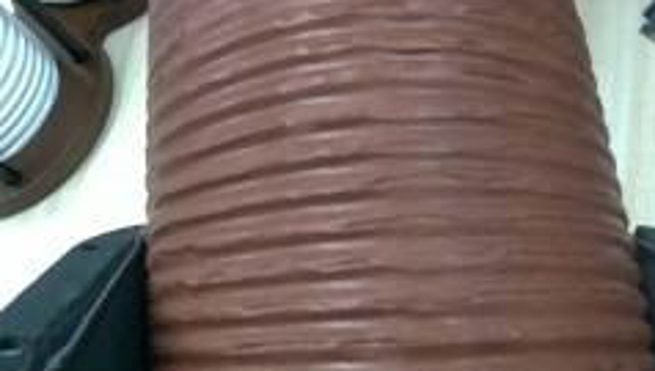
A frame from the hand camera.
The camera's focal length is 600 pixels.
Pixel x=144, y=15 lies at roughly 0.298 meters from the camera.
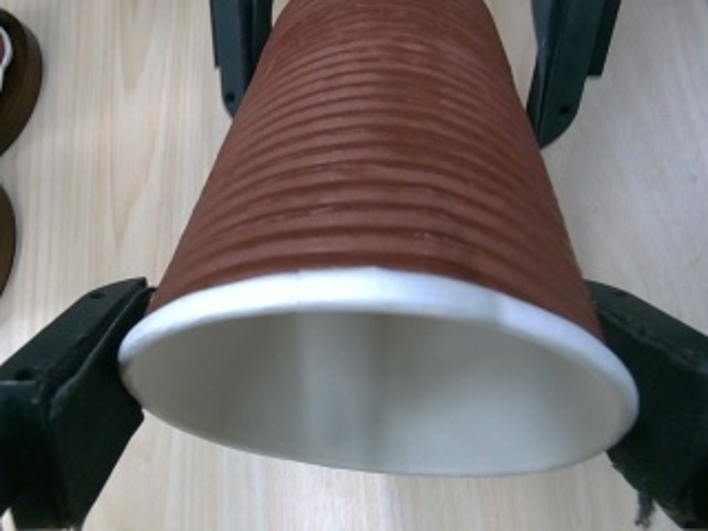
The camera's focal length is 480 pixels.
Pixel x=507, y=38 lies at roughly 0.208 meters from the camera.
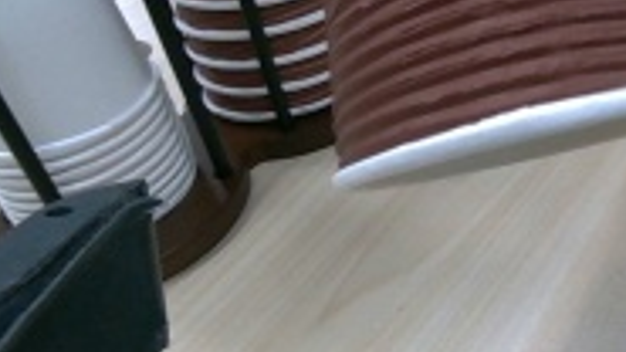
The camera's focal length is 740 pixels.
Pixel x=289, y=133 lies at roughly 0.341 meters from the camera.
